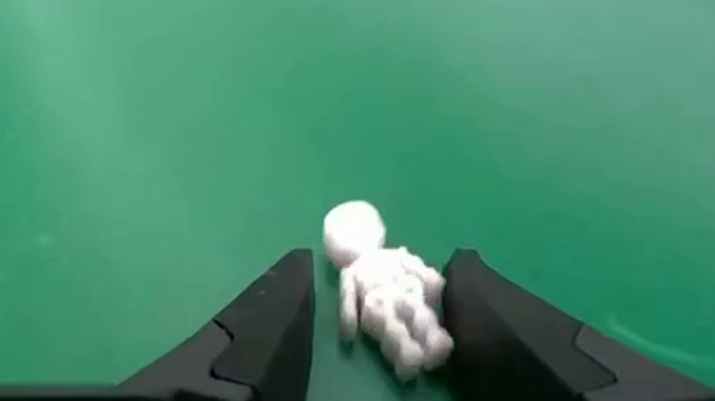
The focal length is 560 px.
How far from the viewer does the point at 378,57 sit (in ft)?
0.55

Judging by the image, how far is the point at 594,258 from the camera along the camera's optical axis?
121 mm

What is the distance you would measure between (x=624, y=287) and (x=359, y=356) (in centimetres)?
5.6

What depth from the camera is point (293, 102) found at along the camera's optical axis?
0.15 m

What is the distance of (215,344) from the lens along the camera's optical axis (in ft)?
0.22

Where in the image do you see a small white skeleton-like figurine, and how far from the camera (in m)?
(383,291), 0.103 m

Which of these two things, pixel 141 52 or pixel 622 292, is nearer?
pixel 622 292

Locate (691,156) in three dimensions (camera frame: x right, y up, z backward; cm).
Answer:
(8.4, 1.1, -14.5)

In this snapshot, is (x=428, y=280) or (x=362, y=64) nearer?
(x=428, y=280)

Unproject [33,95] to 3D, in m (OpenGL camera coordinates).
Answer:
(-0.091, 0.029, -0.151)

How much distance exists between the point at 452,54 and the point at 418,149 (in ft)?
0.15

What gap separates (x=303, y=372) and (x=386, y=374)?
0.02 meters

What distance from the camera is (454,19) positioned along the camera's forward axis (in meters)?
0.18

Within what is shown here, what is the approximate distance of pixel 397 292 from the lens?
10.2 centimetres

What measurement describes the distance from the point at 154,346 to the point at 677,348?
97mm

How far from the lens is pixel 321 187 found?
13.2 cm

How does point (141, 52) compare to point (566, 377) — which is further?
point (141, 52)

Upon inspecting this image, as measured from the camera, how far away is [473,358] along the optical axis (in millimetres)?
90
